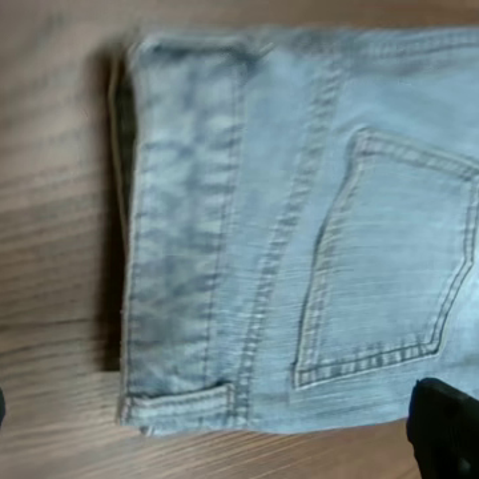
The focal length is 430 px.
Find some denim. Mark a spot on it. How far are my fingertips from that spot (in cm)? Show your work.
Where the fingertips would meet: at (202, 393), depth ≈ 9.5 cm
Denim: at (378, 204), depth ≈ 23.7 cm
Forward = object depth - fingertip depth = 23.7 - 9.5 = 14.2 cm
Right of the fingertips ≈ 9.5 cm
Down from the fingertips ≈ -5.4 cm
Straight-line distance = sqrt(forward^2 + right^2 + down^2) = sqrt(14.2^2 + 9.5^2 + (-5.4)^2) = 17.9 cm
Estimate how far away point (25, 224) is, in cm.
17.6
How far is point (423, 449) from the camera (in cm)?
9.0
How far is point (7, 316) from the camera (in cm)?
18.1
